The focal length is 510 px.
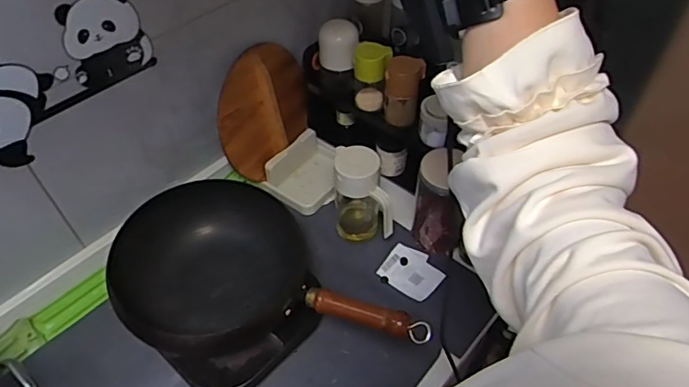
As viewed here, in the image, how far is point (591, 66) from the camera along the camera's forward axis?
37.5cm

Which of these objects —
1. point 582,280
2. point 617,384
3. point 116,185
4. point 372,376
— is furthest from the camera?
point 116,185

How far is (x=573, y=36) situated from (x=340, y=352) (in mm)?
607

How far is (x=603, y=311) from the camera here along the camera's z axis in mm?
285

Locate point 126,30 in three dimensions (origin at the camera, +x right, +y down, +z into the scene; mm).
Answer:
(-320, -239, 760)

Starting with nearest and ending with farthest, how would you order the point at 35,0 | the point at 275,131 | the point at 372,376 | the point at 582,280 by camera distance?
the point at 582,280 < the point at 35,0 < the point at 372,376 < the point at 275,131

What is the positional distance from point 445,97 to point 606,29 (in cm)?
64.9

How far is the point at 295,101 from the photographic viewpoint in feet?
3.540

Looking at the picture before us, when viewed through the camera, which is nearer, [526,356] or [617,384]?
[617,384]

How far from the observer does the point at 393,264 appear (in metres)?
0.934

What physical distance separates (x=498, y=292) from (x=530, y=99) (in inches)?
6.05

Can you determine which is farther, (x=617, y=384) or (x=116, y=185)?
(x=116, y=185)

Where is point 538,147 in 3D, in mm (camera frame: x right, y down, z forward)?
(146, -35, 376)

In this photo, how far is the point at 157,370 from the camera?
78.9 centimetres

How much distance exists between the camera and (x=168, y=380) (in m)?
0.783

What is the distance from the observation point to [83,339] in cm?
80.5

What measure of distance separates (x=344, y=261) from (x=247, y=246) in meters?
0.195

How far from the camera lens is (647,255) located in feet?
1.026

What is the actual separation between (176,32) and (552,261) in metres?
0.711

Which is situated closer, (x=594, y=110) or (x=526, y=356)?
(x=526, y=356)

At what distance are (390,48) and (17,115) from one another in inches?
23.48

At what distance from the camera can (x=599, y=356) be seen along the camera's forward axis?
26.5 cm

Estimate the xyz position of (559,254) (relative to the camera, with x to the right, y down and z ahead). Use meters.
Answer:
(0.142, 0.040, 0.329)
